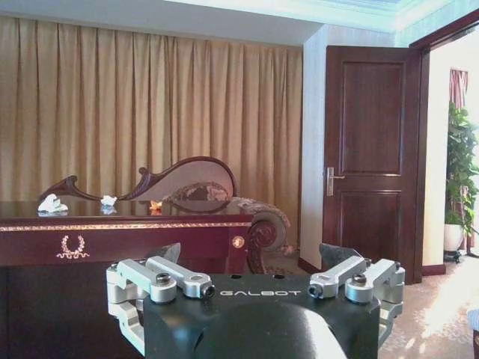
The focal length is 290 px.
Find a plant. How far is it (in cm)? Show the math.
Location: (461, 190)
Opposite edges: (460, 223), (465, 109)
Size in pixels = √((465 - 460)² + (223 - 109)²) = 114 px
Physical size ≈ 118.5 cm
Distance from the camera = focal length × physical size / size in pixels = 290 × 118.5 / 114 = 301.4 cm
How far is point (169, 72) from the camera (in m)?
3.024
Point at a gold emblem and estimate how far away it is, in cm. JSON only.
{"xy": [77, 253], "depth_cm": 92.3}
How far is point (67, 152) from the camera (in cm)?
282.4
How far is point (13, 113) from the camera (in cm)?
270.5
